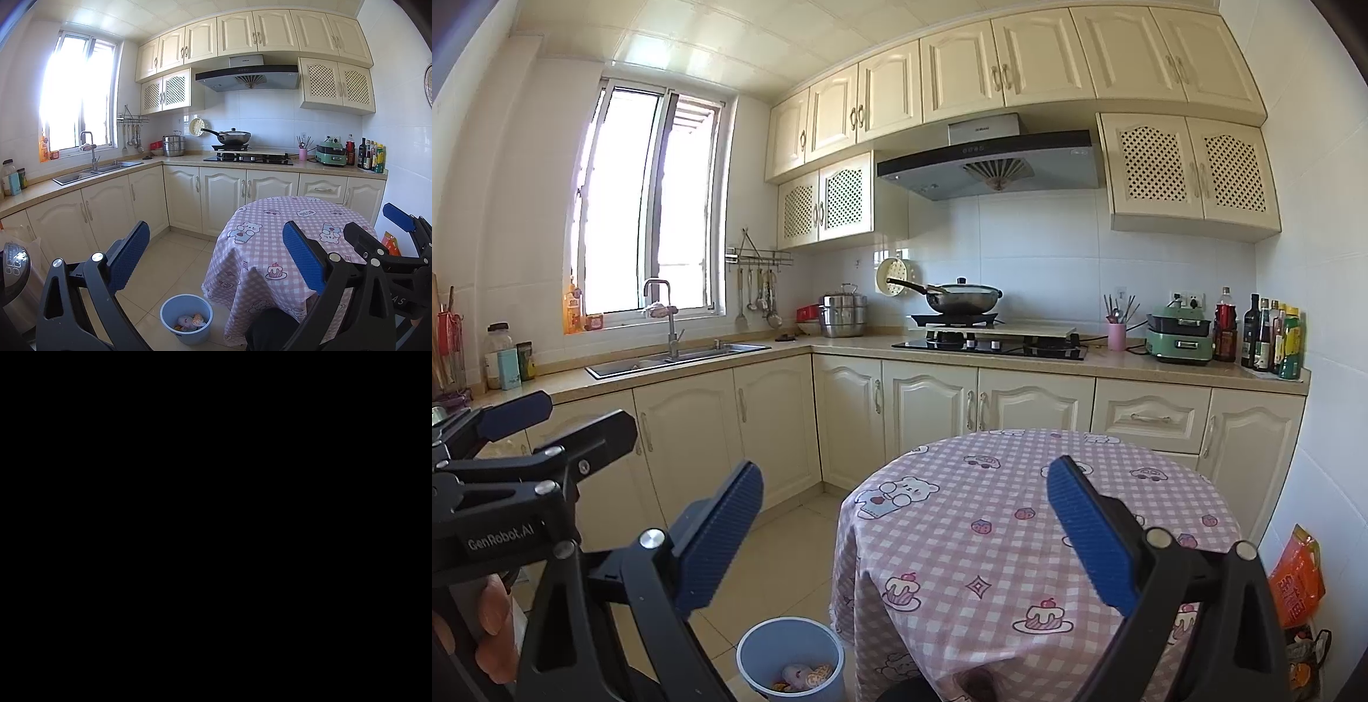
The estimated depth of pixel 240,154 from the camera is 1.45 meters.
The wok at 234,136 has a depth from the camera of 1.48 meters.
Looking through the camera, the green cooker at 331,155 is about 1.09 meters away.
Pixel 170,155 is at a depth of 1.88 meters.
